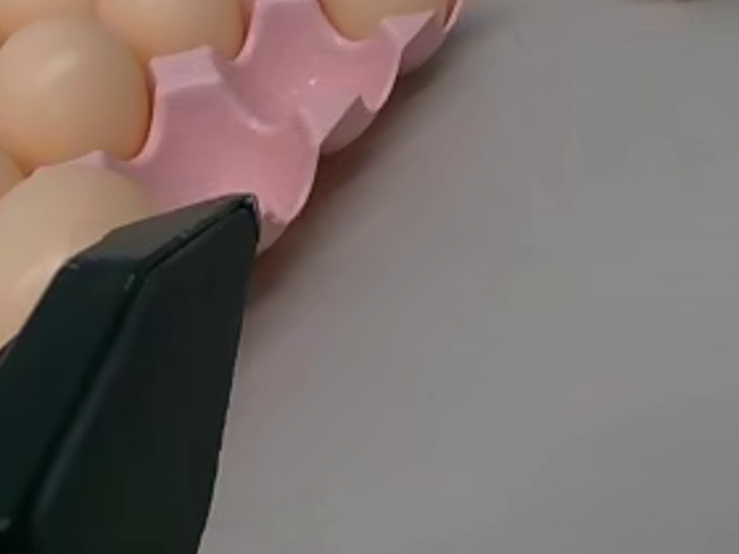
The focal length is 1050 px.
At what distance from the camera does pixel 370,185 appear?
11.8 in
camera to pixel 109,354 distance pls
2.8 in
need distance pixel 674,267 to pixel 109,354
8.4 in
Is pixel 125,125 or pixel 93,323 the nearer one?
pixel 93,323
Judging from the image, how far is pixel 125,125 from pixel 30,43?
1.3 in
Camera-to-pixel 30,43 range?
11.0 in
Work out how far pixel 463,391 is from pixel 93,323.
7.1 in
